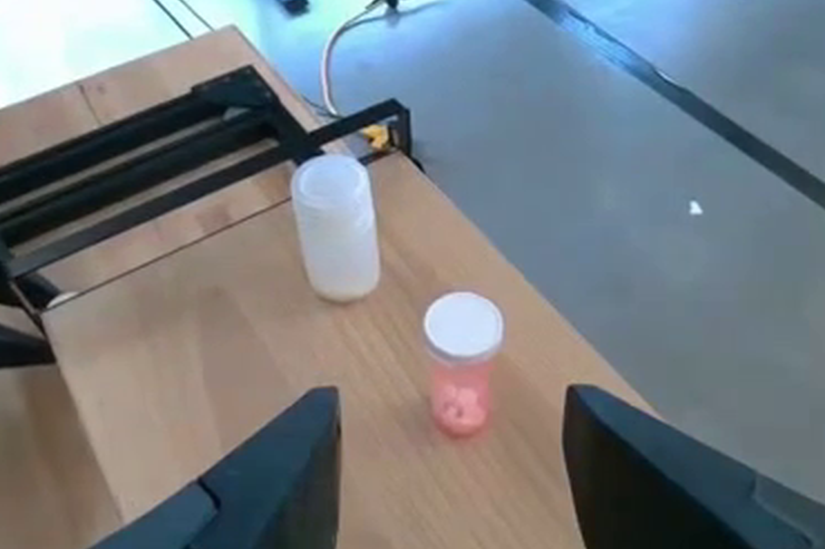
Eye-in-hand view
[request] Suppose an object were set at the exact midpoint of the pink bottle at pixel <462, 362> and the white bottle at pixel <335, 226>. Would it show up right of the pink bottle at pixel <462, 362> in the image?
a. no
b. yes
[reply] a
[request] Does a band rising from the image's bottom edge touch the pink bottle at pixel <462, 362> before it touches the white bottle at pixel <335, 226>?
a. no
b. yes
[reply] b
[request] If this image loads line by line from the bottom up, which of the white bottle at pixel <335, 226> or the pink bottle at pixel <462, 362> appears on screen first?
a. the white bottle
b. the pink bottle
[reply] b
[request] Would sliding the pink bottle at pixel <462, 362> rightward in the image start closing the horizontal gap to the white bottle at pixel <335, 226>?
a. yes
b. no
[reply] b
